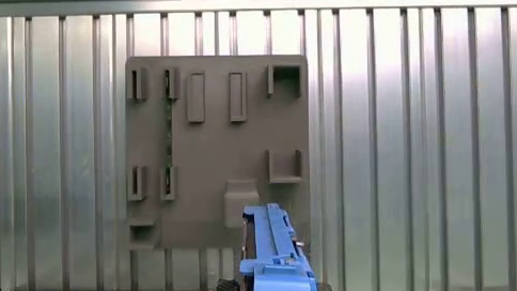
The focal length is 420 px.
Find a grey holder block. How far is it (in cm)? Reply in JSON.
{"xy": [240, 190], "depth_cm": 35.1}
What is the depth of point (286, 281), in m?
0.129
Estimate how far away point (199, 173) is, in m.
0.474
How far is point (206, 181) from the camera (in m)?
0.475
